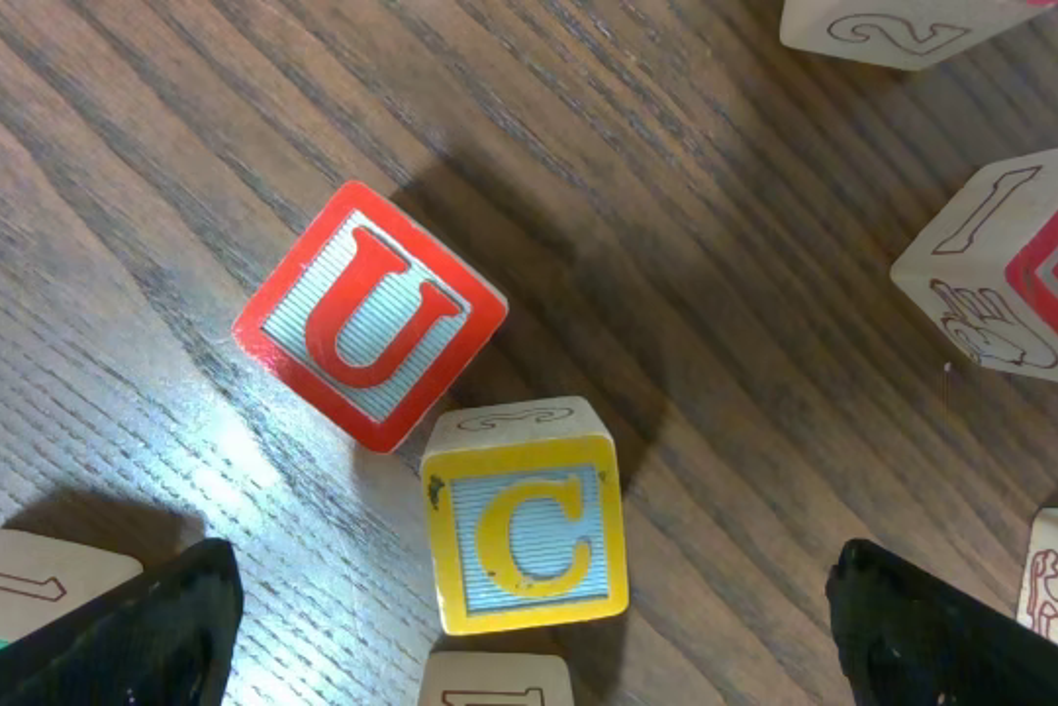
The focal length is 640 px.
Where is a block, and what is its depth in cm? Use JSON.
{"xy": [371, 316], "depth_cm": 9.3}
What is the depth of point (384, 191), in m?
0.120
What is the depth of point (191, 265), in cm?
12.0
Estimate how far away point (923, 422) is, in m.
0.131
